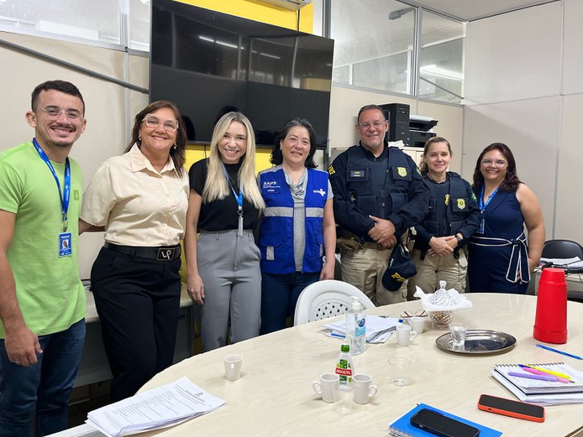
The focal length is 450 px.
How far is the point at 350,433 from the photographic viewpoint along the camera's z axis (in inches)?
45.3

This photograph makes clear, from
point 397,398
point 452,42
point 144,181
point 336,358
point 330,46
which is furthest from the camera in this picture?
point 452,42

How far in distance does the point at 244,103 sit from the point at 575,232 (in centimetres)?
372

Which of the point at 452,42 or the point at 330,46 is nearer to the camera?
the point at 330,46

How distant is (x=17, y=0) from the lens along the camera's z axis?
2.57 metres

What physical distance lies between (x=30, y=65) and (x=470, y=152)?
4738 millimetres

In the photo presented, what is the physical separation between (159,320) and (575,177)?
451 cm

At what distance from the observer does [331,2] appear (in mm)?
4224

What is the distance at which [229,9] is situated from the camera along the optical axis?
3264mm

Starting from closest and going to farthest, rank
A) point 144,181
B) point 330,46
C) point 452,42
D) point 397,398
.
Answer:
point 397,398 → point 144,181 → point 330,46 → point 452,42

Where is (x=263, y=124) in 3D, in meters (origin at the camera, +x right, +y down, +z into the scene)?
(-0.22, -0.72, 3.42)

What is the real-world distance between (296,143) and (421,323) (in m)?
1.23

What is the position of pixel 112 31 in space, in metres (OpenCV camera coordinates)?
(-1.18, -1.24, 2.94)

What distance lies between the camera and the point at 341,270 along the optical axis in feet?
10.3

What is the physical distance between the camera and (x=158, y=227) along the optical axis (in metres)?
2.01

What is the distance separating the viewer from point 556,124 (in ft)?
15.7

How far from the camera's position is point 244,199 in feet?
7.84

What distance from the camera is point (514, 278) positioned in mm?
3056

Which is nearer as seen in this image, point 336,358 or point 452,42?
point 336,358

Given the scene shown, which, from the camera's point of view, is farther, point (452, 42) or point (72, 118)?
point (452, 42)

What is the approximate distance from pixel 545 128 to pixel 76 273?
4.91 m

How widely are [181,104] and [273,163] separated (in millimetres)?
782

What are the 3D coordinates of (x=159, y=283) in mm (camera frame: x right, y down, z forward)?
(-598, 296, 2029)
